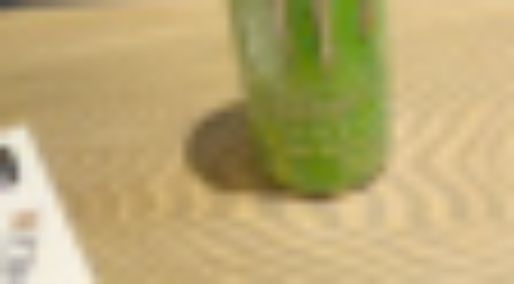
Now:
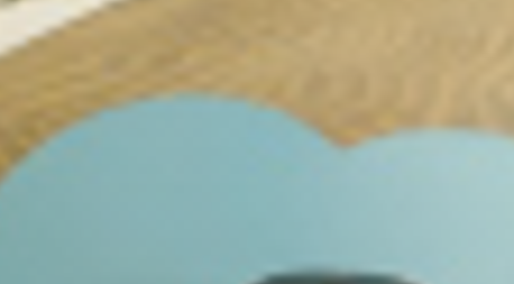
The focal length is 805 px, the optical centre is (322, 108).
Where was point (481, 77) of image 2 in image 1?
out of view
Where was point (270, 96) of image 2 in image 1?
out of view
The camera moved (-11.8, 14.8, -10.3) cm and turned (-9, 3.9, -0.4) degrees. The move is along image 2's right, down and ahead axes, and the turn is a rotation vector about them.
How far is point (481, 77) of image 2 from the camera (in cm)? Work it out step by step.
In image 1: out of view, so can't triangulate
Depth ≈ 29.2 cm
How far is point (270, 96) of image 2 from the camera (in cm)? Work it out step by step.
In image 1: out of view, so can't triangulate
Depth ≈ 28.9 cm
